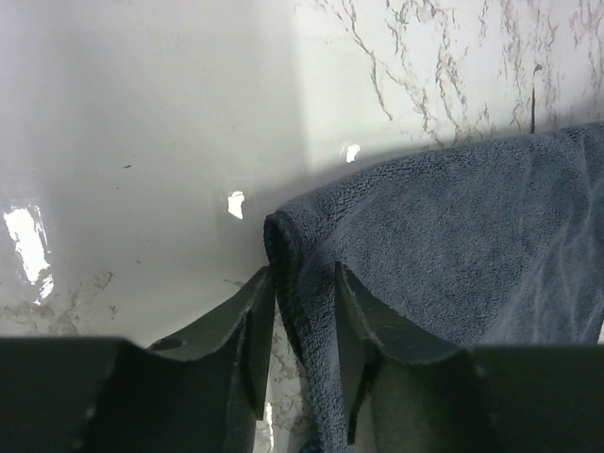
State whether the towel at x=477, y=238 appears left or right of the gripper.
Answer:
right
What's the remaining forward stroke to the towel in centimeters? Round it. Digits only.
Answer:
4
